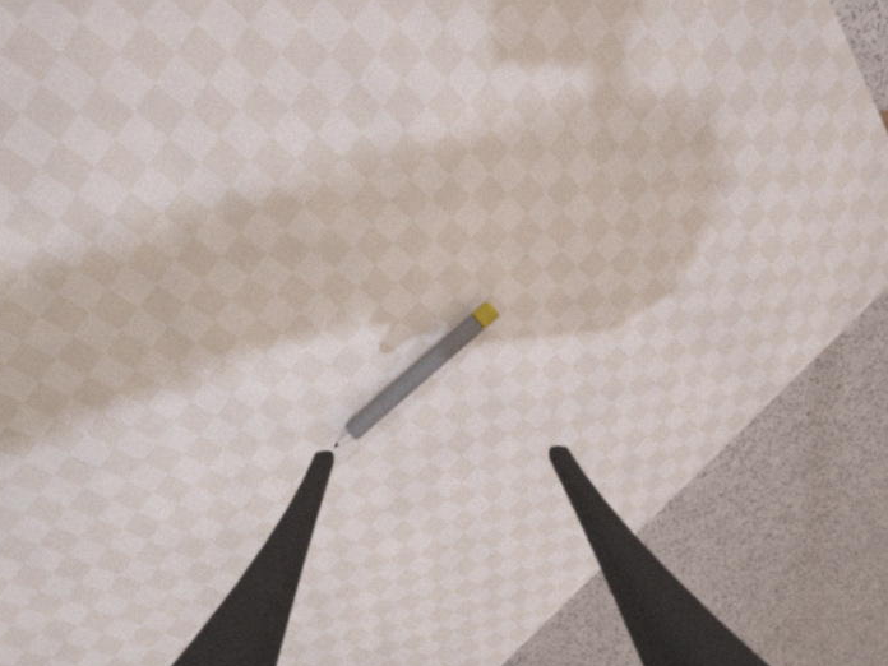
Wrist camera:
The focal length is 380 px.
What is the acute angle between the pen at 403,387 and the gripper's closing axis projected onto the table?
40 degrees
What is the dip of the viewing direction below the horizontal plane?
68 degrees
